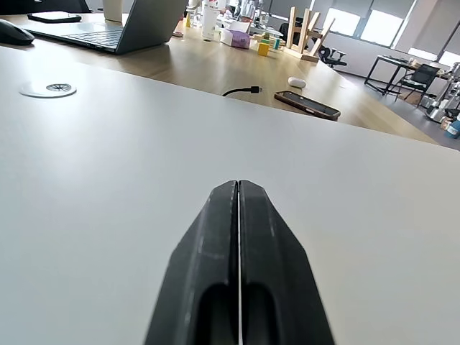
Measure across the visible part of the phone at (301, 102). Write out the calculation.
Actual size ≈ 16.1 cm
Edge pixels: (276, 92), (338, 118)
Apparent size = √((338 − 276)² + (118 − 92)²) = 67 px
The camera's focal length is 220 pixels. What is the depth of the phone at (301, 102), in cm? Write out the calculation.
Depth = focal length × actual size / apparent size = 220 × 16.1 / 67 = 52.9 cm
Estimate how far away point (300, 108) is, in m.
0.519
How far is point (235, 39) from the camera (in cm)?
116.8
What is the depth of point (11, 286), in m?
0.113
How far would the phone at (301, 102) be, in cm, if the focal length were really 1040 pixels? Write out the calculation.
Depth = focal length × actual size / apparent size = 1040 × 16.1 / 67 = 249.9 cm
